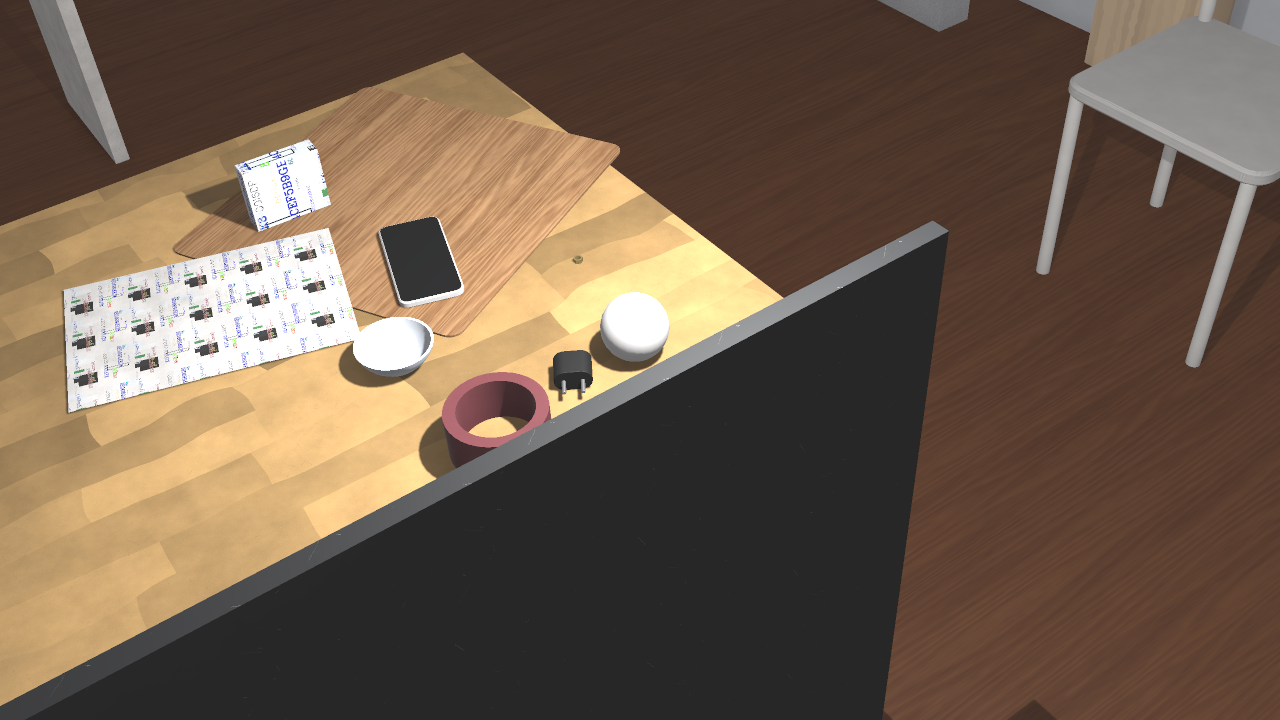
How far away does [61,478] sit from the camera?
50.05 inches

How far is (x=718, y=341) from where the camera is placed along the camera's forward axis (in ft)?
3.522

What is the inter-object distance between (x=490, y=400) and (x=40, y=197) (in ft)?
7.864

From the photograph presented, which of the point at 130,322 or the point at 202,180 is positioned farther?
the point at 202,180

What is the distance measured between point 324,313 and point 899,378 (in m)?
0.614

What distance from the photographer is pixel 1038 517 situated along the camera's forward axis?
2.355 metres

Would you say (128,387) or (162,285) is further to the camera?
(162,285)

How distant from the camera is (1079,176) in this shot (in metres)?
3.114

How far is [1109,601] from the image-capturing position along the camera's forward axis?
87.18 inches

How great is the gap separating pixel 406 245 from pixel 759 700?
25.09 inches

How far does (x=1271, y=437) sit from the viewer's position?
2472 mm

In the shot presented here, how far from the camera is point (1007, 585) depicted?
224.8 centimetres

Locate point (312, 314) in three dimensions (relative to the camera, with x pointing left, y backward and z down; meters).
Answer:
(0.352, -1.432, -0.049)

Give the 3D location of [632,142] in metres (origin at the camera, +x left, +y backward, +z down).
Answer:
(0.019, -3.307, -0.540)

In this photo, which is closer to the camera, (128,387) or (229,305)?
(128,387)

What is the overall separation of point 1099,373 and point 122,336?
1.887 metres

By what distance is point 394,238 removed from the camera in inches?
59.61
